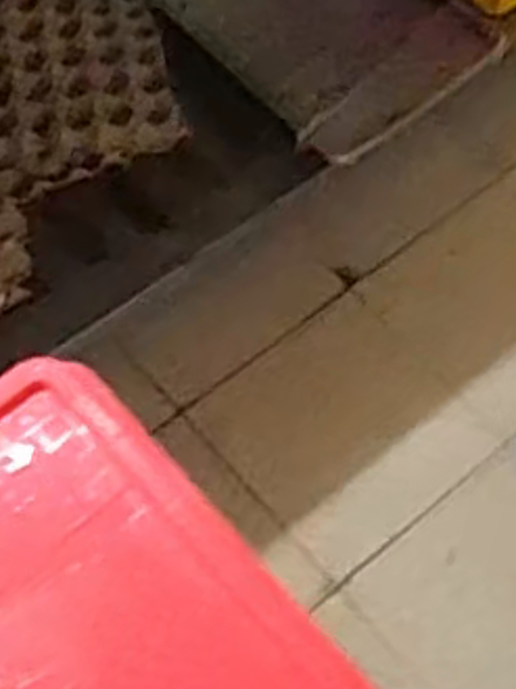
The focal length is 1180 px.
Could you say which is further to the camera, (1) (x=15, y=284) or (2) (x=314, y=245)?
(2) (x=314, y=245)

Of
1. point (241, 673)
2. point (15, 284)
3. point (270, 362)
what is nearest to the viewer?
point (241, 673)

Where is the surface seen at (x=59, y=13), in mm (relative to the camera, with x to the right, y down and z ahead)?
(-272, -453, 1607)

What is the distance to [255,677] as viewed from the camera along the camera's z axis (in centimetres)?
82.0

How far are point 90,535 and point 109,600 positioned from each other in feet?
0.163

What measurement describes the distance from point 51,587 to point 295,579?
673 millimetres

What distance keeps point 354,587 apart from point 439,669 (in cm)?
14.1

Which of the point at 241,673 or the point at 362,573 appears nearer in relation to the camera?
the point at 241,673

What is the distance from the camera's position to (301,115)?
1615 mm

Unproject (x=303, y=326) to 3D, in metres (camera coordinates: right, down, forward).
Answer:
(0.064, -0.025, 1.653)

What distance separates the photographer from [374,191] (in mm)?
1714

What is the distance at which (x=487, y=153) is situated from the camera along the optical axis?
1791mm

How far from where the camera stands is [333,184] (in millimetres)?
1676

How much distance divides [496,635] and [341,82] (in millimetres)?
763

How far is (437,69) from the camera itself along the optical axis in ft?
5.338

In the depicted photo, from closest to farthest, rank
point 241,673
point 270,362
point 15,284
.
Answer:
point 241,673, point 15,284, point 270,362

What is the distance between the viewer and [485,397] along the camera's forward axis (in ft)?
5.379

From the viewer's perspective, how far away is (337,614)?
1.472m

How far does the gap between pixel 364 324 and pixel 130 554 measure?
886 mm

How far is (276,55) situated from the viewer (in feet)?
5.482

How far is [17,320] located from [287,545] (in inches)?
17.77

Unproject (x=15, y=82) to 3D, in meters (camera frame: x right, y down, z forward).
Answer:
(-0.319, -0.345, 1.546)

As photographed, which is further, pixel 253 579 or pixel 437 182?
pixel 437 182
